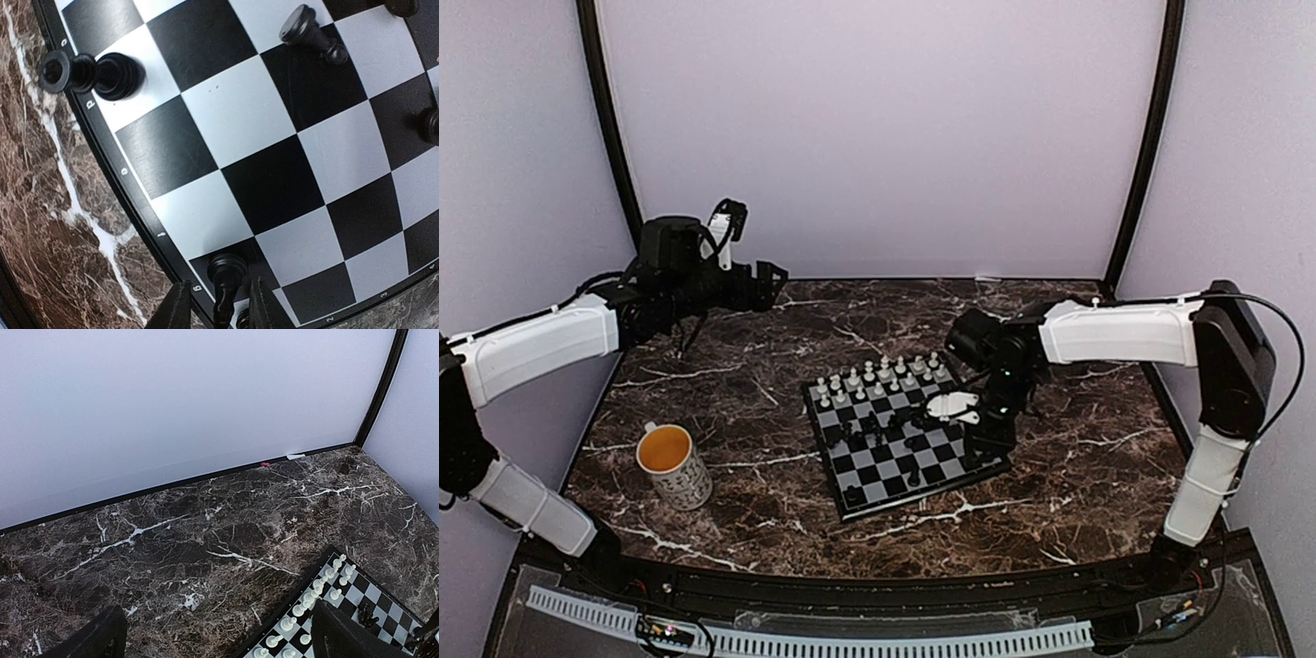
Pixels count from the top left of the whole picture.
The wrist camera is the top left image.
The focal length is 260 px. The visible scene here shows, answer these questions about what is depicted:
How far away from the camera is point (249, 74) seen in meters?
0.088

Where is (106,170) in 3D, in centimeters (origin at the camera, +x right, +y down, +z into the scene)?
(-4.8, 0.3, 10.4)

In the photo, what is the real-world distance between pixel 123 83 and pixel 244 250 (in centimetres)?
8.2

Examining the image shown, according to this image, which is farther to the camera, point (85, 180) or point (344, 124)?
point (85, 180)

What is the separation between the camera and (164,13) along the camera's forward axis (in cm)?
8.5

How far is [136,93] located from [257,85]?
0.046 metres

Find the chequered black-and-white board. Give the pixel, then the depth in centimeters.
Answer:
(242, 115), 9.2 centimeters

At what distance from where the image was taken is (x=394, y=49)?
0.260ft

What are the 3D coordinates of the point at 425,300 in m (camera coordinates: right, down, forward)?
(0.144, 0.095, 0.125)

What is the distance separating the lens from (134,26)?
8.7 centimetres

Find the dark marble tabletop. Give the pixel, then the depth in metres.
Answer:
(51, 229), 0.135 metres

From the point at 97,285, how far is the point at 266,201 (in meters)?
0.122

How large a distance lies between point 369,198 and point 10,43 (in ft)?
0.675

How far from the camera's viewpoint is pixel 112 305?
145 mm

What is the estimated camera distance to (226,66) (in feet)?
0.289

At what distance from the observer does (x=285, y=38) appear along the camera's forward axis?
74mm

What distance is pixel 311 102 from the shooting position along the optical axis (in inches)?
3.47
